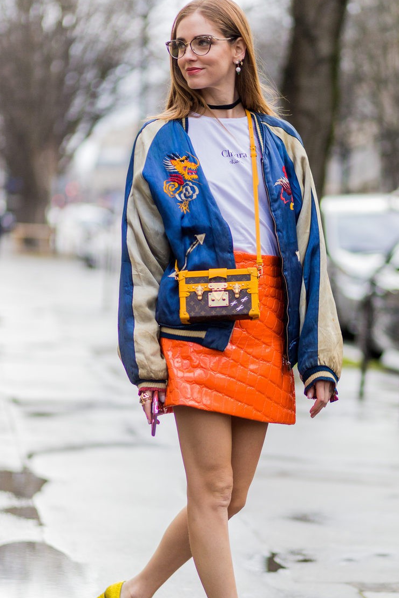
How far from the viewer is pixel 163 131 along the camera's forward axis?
10.6ft

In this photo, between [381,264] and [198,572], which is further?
[381,264]

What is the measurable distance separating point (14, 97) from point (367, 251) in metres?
28.1

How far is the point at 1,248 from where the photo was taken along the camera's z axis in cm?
4459

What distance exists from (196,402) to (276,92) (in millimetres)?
1085

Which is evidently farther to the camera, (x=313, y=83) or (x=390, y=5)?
(x=390, y=5)

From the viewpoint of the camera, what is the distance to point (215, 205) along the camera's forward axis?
10.3 ft

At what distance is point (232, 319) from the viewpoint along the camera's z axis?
3137 mm

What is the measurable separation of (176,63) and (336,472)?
374 centimetres

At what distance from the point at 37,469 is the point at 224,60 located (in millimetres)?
3448

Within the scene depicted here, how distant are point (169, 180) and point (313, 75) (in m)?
7.67

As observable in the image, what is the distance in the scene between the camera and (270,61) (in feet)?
135

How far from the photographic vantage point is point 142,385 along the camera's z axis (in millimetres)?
3118

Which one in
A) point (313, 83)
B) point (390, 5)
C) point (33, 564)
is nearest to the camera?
point (33, 564)

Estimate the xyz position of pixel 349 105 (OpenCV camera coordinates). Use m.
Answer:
(5.96, -7.71, 44.18)

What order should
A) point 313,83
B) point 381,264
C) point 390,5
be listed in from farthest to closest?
point 390,5 > point 381,264 > point 313,83

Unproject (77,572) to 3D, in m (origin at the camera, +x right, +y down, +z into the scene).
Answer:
(-0.48, 1.08, 4.33)

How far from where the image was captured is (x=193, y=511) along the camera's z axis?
318cm

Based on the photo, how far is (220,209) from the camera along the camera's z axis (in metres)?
3.18

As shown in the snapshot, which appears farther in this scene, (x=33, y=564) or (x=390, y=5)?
(x=390, y=5)

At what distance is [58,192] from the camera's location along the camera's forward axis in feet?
233

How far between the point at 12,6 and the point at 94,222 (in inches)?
396

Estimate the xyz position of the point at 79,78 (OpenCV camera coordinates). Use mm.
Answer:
(-4390, -8045, 40710)
